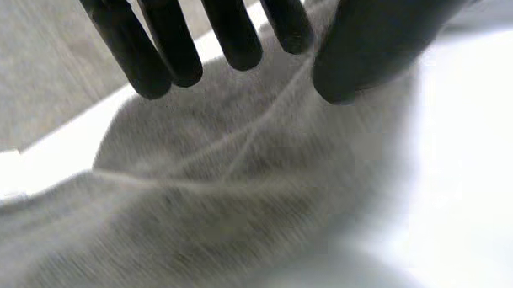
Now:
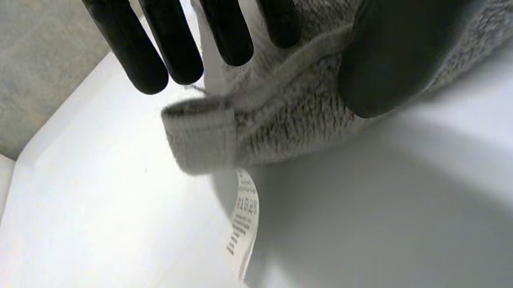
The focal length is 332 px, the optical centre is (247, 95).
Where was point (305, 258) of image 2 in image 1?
out of view
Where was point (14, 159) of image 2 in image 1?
out of view
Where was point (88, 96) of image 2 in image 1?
out of view
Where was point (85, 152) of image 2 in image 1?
out of view
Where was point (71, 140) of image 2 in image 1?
out of view
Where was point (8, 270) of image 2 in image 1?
out of view
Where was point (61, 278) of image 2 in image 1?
out of view
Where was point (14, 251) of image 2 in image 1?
out of view
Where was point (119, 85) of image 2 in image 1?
out of view
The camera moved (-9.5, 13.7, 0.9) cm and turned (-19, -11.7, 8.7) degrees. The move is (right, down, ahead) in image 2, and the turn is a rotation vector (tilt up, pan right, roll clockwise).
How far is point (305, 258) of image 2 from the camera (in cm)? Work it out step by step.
Match in image 1: out of view, so can't triangulate
Depth by eye ≈ 15.3 cm
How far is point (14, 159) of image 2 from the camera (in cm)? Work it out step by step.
Match in image 1: out of view, so can't triangulate
Depth by eye ≈ 61.6 cm
